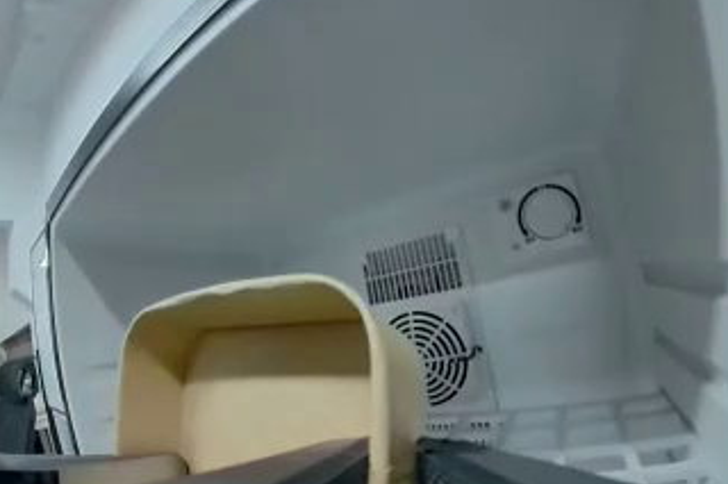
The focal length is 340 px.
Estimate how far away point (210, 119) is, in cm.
13.4
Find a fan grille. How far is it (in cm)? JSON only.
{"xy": [444, 353], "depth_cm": 27.8}
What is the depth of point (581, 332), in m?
0.234
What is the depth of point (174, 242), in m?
0.257
